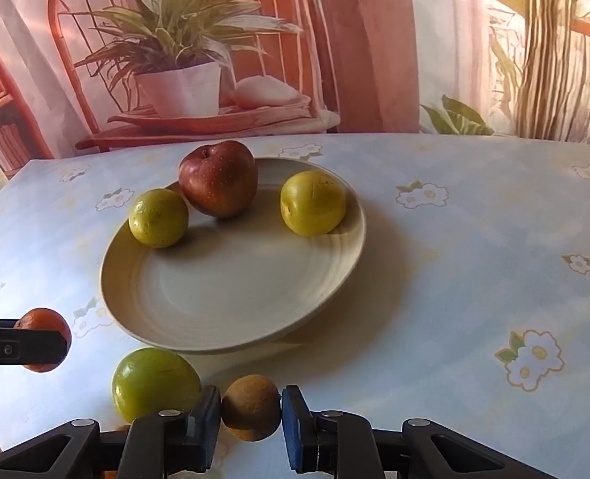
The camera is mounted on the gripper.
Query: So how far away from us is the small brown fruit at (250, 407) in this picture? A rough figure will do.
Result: roughly 13 cm
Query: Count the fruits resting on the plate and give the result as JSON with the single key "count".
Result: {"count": 3}
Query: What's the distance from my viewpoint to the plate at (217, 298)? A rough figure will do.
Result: roughly 27 cm
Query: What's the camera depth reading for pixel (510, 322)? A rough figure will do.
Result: roughly 22 cm
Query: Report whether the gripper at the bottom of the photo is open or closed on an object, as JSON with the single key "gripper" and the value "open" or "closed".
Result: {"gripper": "closed"}
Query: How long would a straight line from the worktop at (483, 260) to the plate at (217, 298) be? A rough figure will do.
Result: roughly 19 cm
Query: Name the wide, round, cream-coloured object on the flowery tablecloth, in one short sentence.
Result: It is a shallow plate.
